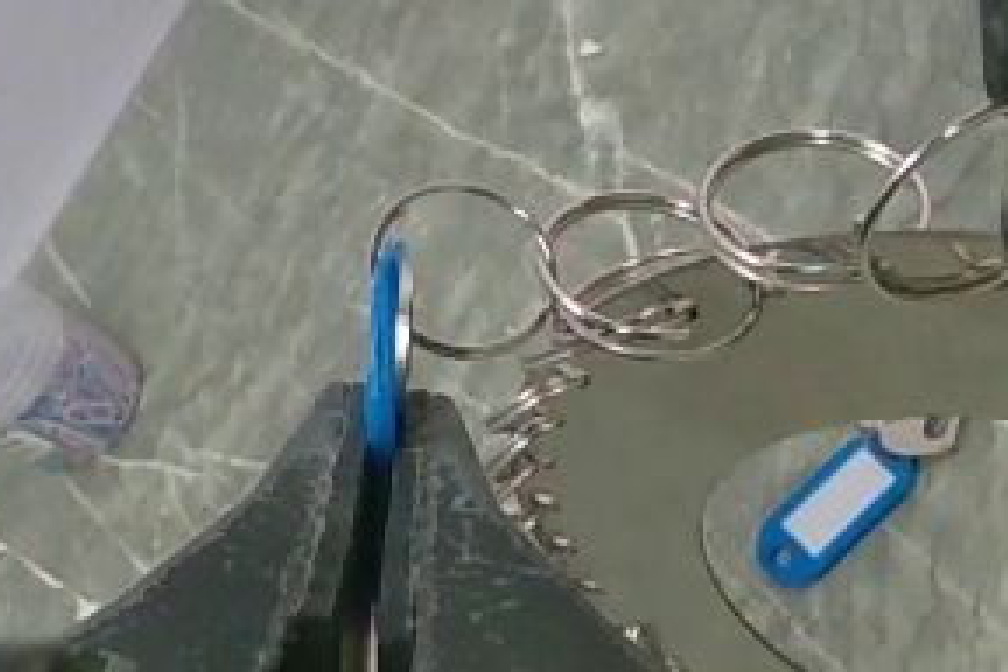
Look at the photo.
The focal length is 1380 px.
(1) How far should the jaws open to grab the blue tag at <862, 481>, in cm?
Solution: Approx. 2.2 centimeters
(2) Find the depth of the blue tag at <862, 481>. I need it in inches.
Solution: Approx. 14.0 inches
